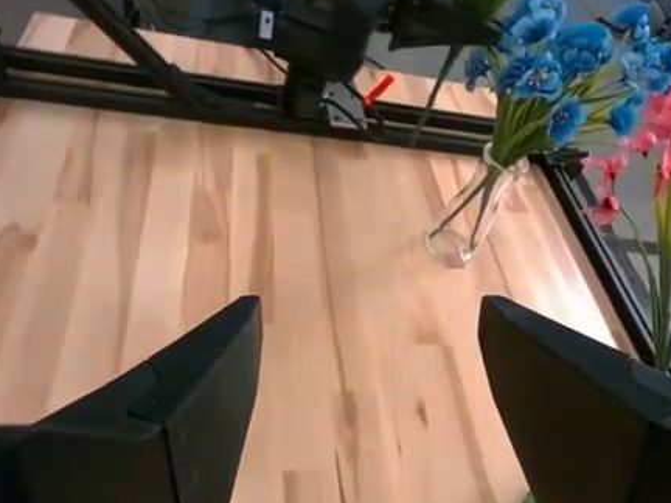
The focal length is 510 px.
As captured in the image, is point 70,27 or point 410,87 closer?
point 70,27

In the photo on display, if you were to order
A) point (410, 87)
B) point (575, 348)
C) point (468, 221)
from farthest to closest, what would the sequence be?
point (410, 87) → point (468, 221) → point (575, 348)

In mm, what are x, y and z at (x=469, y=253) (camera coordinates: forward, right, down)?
(581, 155, 2)

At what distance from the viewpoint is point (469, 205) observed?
0.539m

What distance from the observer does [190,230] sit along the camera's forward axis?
513 millimetres

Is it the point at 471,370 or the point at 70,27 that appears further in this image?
the point at 70,27

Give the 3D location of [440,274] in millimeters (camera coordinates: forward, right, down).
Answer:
(563, 117, 25)

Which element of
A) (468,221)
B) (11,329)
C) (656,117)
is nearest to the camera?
(656,117)

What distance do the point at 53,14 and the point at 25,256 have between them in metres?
0.411

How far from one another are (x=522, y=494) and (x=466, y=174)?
404mm

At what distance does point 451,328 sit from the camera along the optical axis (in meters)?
0.522

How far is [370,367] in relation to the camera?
18.52 inches

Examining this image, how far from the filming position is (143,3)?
1.534m

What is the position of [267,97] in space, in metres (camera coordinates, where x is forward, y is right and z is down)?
(0.661, -0.089, -0.204)

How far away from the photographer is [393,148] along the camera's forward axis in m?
0.685

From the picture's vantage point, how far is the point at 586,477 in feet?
0.236

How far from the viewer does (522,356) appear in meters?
0.088

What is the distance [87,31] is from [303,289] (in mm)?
481

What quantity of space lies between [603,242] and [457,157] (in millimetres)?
221

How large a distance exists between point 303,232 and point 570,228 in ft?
1.215

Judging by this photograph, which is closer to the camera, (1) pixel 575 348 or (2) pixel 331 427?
(1) pixel 575 348

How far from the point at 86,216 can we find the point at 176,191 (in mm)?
93

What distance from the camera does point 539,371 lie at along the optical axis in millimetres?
83
